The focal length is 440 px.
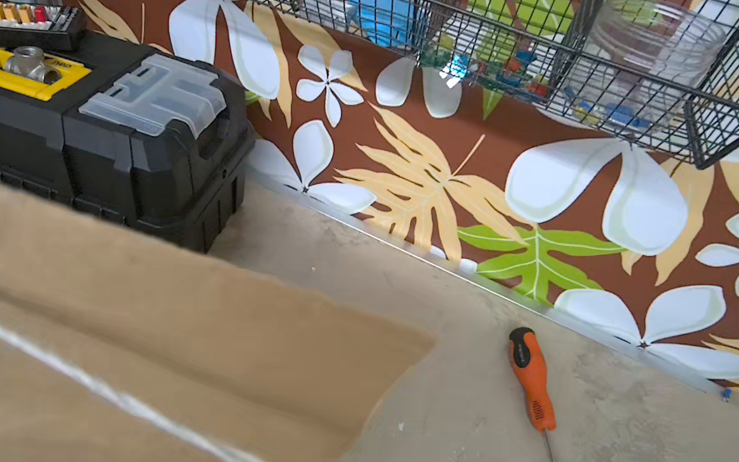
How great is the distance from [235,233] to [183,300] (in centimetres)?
52.1

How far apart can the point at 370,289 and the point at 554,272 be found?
24.3 cm

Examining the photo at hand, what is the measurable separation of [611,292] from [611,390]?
11.7 centimetres

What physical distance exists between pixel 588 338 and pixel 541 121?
27.4 centimetres

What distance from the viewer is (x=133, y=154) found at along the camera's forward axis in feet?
1.242

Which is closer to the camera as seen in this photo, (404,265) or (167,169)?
(167,169)

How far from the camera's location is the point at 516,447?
1.506ft

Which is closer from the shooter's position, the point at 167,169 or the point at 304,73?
the point at 167,169

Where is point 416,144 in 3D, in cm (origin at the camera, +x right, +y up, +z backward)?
(5.6, 10.1, -58.3)

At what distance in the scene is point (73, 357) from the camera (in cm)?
7.3

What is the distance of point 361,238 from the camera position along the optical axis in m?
0.625

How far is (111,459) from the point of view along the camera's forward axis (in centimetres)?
9.0

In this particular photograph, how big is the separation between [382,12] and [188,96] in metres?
0.205

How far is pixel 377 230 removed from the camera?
666 millimetres

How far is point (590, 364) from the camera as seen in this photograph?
1.833ft

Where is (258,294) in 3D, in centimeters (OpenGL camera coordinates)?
(-2.2, -1.1, -8.3)

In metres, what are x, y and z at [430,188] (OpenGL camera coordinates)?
(0.077, 0.051, -0.609)

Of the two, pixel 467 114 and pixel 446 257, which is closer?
pixel 467 114

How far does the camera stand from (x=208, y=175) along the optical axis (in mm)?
461

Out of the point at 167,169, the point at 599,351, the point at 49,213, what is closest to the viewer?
the point at 49,213

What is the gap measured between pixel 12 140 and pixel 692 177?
0.668 metres

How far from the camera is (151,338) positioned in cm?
7.8

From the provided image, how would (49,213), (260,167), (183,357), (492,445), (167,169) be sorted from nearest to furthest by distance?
(49,213) < (183,357) < (167,169) < (492,445) < (260,167)
